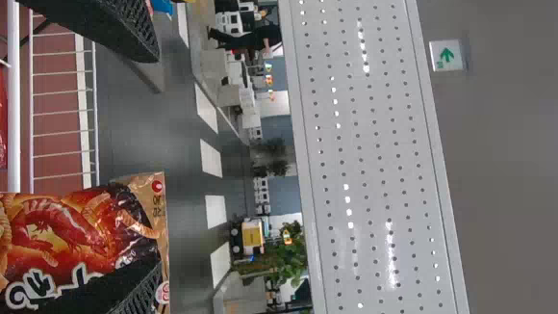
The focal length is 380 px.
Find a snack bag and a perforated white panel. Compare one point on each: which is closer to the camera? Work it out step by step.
Snack bag: pixel (78, 229), depth ~ 38.0 cm
Perforated white panel: pixel (375, 162), depth ~ 48.7 cm
Compare the depths: 38.0 < 48.7
Closer to the camera: snack bag
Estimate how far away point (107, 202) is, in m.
0.400
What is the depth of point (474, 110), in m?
2.428
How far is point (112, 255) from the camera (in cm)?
39.3
